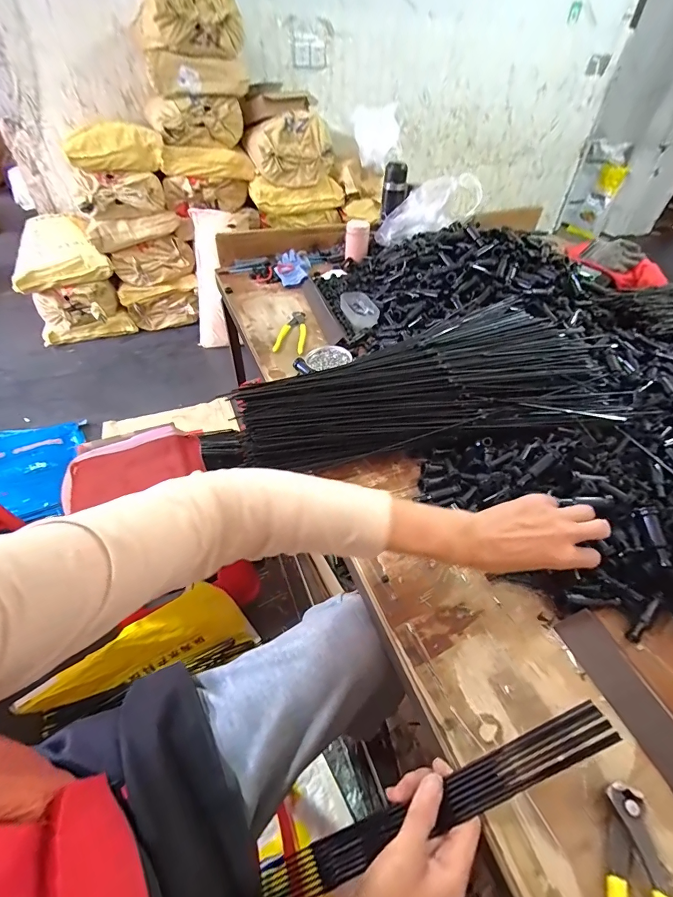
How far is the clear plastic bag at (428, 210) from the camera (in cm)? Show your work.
Edge pixels: (376, 232), (483, 196)
Physical span across the view ~ 30.2 cm
Span in the image = sqrt((483 - 376)**2 + (232 - 196)**2) = 113 px
Focal length ~ 390 px
Distance = focal length * physical span / span in the image = 390 * 30.2 / 113 = 104.2 cm
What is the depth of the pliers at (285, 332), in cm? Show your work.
Edge pixels: (298, 312), (298, 355)
Physical span across the view ~ 9.6 cm
Span in the image = 355 - 312 = 43 px
Distance = focal length * physical span / span in the image = 390 * 9.6 / 43 = 87.1 cm
